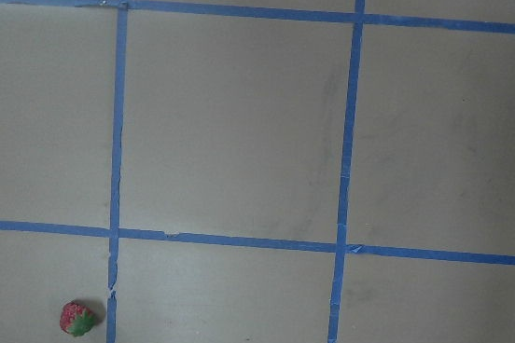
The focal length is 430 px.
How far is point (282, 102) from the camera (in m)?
0.45
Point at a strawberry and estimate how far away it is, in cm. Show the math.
Location: (77, 320)
Endpoints: (61, 311), (91, 327)
Size in pixels = √((91 - 61)² + (327 - 311)²) = 34 px
True size ≈ 3.4 cm
Distance from the camera = focal length · true size / size in pixels = 430 · 3.4 / 34 = 43.0 cm
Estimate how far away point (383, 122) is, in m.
0.45
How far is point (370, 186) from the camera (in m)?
0.46
